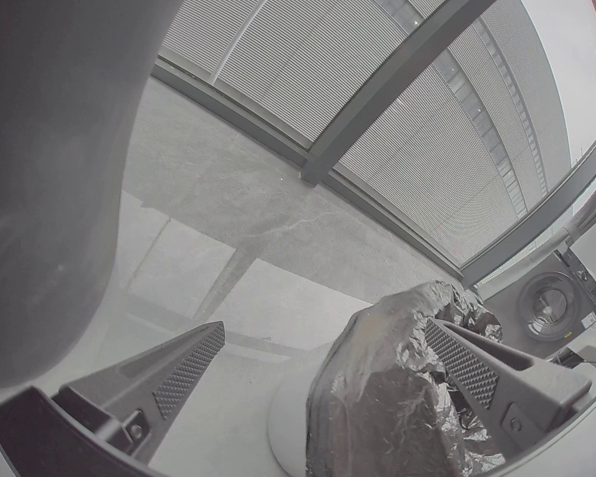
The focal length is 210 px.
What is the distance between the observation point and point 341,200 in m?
0.847

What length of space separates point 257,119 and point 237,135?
13.0 cm

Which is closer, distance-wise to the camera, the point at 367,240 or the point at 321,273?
the point at 321,273

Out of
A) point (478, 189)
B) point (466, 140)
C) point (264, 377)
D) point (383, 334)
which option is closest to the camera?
point (383, 334)

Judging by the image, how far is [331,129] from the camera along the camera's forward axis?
69.2 cm

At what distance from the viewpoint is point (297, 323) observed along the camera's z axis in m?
0.376

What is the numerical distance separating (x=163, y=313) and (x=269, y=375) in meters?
0.172

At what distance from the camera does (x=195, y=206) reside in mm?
394

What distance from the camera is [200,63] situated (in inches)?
22.69

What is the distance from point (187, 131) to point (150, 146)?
0.143 m

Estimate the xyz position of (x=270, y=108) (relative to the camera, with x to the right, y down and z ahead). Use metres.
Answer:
(-0.114, -0.484, 0.705)

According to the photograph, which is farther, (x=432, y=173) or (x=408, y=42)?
(x=432, y=173)

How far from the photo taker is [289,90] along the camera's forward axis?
25.77 inches

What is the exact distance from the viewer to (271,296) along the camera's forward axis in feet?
1.247

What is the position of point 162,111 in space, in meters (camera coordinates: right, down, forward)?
(-0.397, -0.348, 0.484)

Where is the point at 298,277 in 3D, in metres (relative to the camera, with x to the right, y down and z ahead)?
(0.001, 0.082, 0.448)

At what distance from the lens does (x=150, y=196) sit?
0.338 metres

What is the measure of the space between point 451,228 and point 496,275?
0.704 metres

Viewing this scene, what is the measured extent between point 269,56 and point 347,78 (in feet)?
0.949

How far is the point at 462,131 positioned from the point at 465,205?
1.490 feet

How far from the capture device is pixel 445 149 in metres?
0.742

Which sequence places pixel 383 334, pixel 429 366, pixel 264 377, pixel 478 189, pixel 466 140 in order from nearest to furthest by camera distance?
1. pixel 429 366
2. pixel 383 334
3. pixel 264 377
4. pixel 466 140
5. pixel 478 189

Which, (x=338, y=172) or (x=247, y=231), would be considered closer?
(x=247, y=231)
